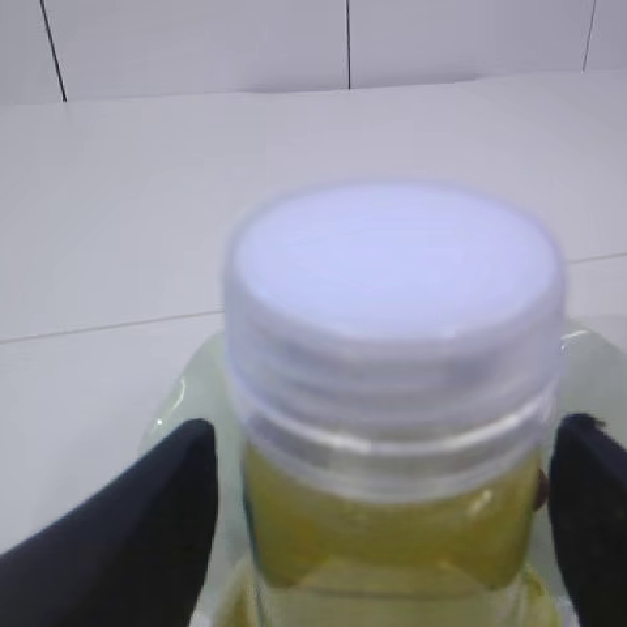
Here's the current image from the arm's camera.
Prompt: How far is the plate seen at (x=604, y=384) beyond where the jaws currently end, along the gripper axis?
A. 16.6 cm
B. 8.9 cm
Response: A

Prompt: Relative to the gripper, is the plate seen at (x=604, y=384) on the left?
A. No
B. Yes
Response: A

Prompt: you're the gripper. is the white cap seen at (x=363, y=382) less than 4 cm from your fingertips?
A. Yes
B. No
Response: B

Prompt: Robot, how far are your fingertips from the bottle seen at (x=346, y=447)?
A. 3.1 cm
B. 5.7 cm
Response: B

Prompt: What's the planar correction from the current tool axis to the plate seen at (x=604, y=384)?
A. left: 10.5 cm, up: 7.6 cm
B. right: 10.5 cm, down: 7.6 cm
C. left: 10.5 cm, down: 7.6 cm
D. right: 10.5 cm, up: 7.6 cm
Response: B

